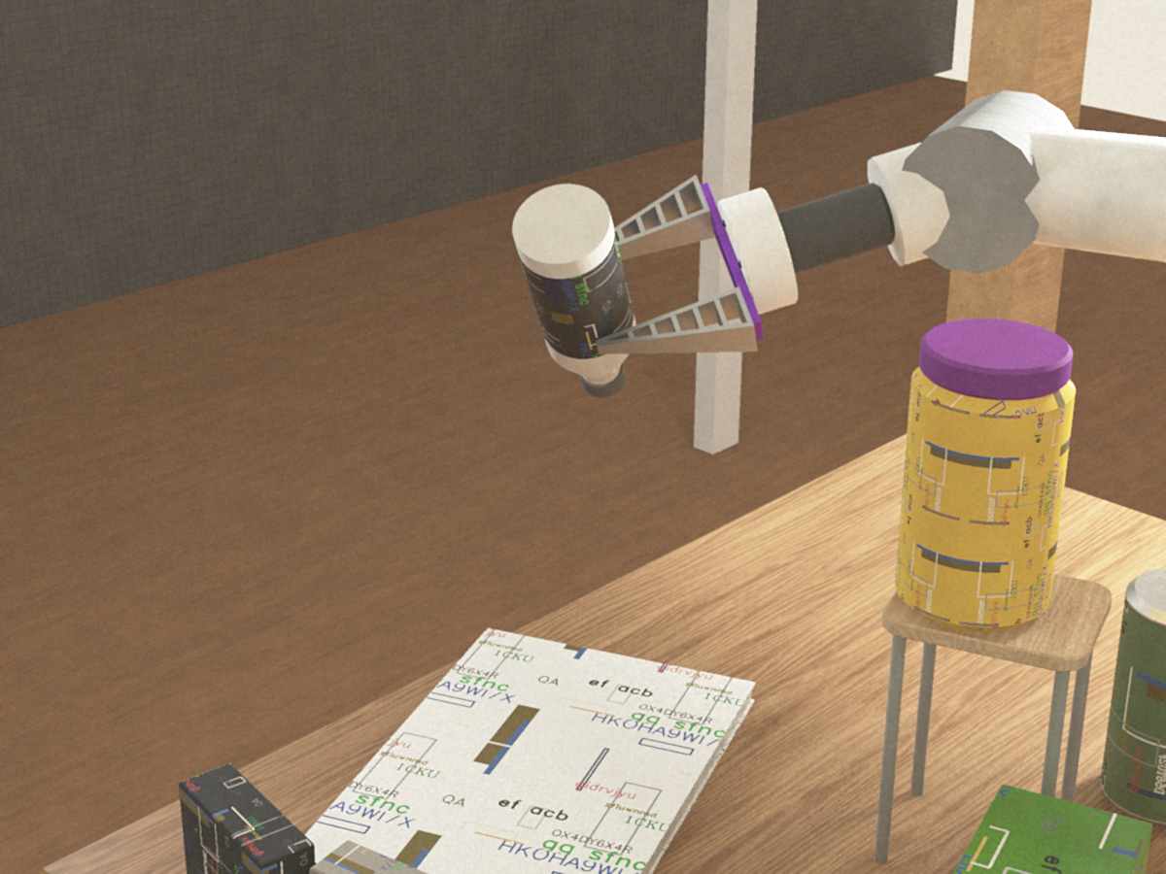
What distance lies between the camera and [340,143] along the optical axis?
177.25 inches

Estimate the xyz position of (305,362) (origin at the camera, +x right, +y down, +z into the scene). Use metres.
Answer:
(-0.543, -0.145, 3.856)

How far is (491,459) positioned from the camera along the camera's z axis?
3.445 m

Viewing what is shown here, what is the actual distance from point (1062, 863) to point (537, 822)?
269 mm

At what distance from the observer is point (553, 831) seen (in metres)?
0.992

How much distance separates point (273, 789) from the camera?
1.046 metres

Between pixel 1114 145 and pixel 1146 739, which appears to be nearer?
pixel 1146 739

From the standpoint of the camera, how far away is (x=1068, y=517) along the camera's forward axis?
1353 millimetres

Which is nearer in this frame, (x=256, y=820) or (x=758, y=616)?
(x=256, y=820)

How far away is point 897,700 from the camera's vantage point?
951 mm

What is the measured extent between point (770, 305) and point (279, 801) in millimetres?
441

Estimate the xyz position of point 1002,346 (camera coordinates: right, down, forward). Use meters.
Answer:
(0.190, -0.041, 0.892)

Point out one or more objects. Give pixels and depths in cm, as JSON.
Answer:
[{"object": "bottle", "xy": [575, 281], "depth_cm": 118.2}]

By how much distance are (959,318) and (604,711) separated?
9.144ft

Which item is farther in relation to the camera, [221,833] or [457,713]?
[457,713]

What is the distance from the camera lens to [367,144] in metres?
4.560

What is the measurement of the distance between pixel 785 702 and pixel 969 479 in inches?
11.19

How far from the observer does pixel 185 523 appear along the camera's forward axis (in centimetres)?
320.6
